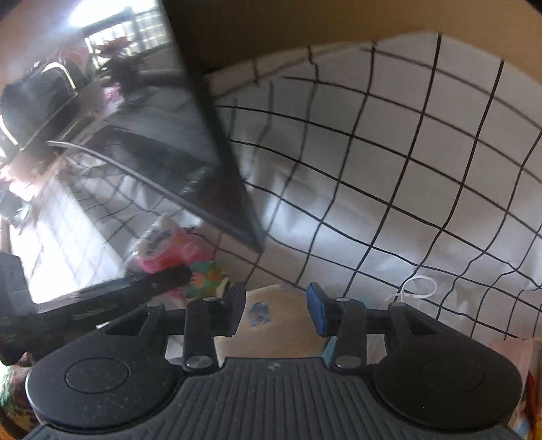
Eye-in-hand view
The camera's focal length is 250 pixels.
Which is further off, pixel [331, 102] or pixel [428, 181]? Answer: pixel [331, 102]
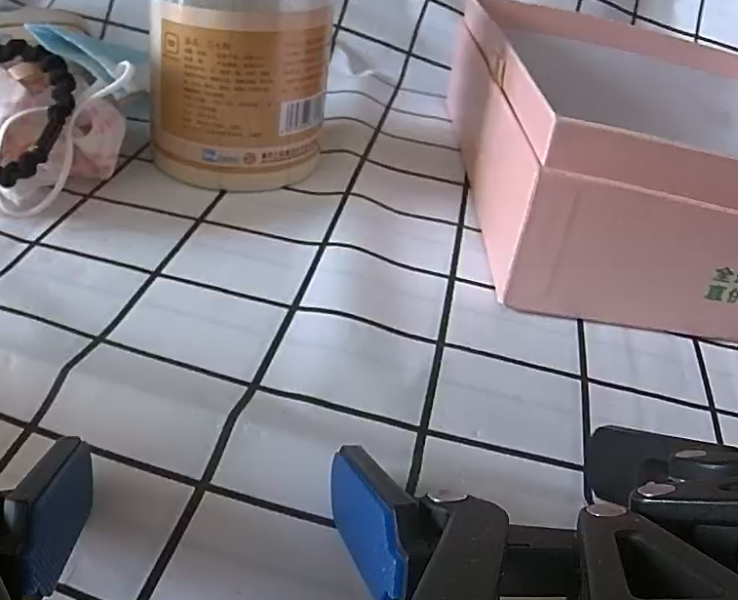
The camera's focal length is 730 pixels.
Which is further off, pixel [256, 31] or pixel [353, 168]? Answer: pixel [353, 168]
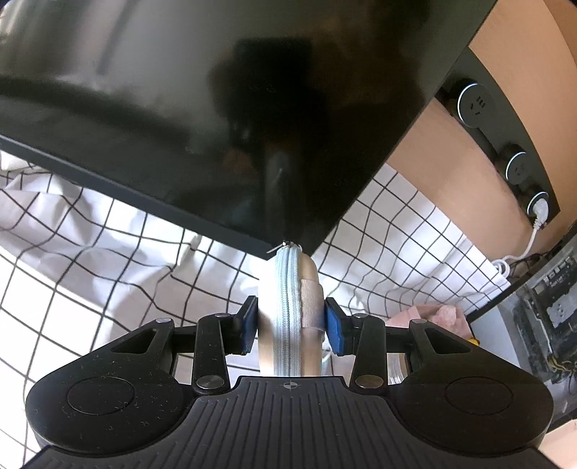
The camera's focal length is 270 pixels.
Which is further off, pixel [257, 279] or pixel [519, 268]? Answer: pixel [519, 268]
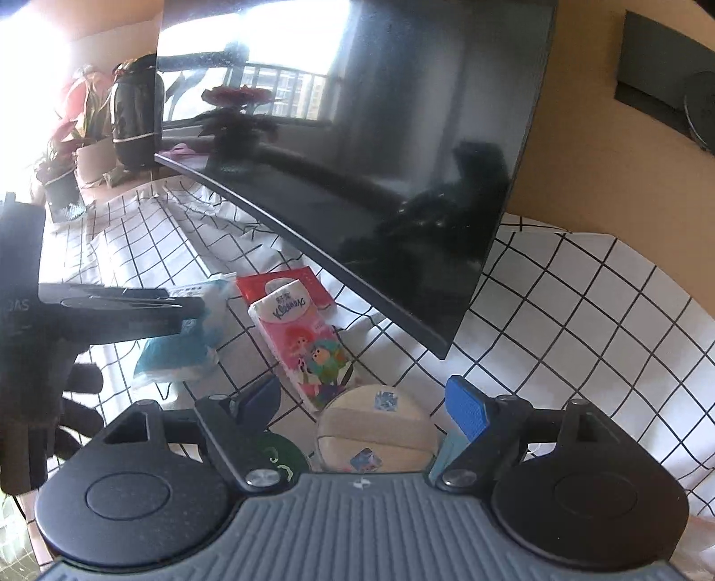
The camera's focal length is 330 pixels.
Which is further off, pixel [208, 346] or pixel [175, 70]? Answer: pixel [175, 70]
